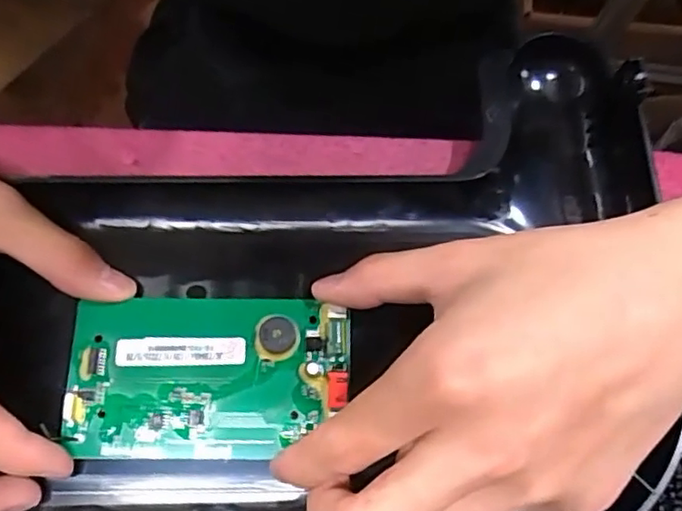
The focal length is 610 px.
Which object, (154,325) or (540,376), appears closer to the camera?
(540,376)

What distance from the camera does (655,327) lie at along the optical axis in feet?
0.566

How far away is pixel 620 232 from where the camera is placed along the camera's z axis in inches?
7.26

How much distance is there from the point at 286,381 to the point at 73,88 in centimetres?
57.0

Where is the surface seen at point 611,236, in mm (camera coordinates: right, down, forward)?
(81, -6, 185)

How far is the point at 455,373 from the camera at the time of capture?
0.554ft

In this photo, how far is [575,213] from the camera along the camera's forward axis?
258 mm

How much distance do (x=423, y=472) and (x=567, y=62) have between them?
0.190 metres

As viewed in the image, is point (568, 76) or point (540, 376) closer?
point (540, 376)

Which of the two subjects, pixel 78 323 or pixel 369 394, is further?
pixel 78 323

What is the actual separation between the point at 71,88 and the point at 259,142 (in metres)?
0.493

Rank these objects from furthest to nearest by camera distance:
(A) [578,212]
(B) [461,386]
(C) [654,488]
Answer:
(A) [578,212] > (C) [654,488] > (B) [461,386]

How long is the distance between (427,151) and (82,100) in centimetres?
54.4

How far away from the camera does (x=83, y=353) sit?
0.770 ft

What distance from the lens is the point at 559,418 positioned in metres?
0.171

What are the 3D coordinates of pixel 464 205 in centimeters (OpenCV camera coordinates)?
(5.4, -2.2, 26.5)

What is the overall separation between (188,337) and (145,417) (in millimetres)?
33

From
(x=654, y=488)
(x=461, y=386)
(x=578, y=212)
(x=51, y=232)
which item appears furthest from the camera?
(x=578, y=212)

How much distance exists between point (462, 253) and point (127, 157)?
15.6 cm

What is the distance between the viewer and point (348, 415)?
189 millimetres

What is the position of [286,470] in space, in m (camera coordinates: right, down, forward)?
(-0.019, 0.074, 0.212)

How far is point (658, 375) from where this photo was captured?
17.6 centimetres

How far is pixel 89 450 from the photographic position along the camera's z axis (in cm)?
22.7
